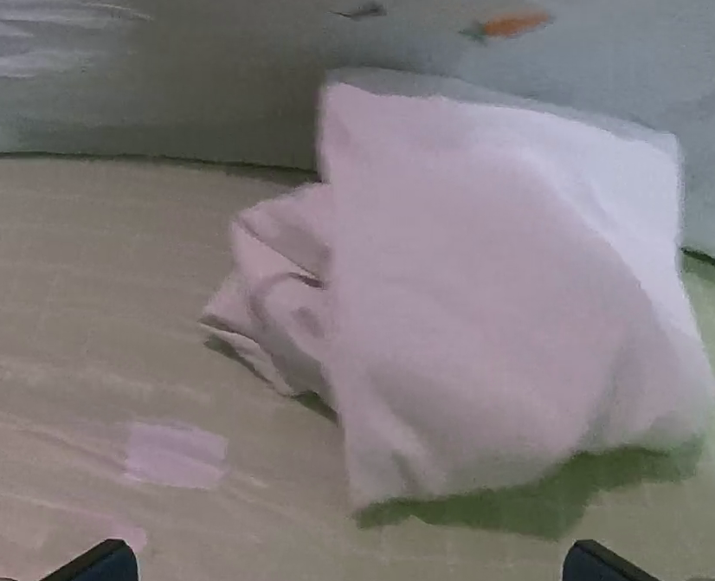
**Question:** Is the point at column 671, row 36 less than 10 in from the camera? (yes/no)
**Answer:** no

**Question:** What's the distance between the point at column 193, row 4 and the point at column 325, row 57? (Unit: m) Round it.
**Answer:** approx 0.11 m

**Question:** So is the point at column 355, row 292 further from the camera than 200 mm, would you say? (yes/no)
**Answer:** yes

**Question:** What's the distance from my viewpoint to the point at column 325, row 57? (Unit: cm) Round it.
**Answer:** About 46 cm.

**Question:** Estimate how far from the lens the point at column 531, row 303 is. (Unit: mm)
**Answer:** I'd say 345 mm.

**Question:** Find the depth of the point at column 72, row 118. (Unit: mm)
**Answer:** The point at column 72, row 118 sits about 509 mm away.

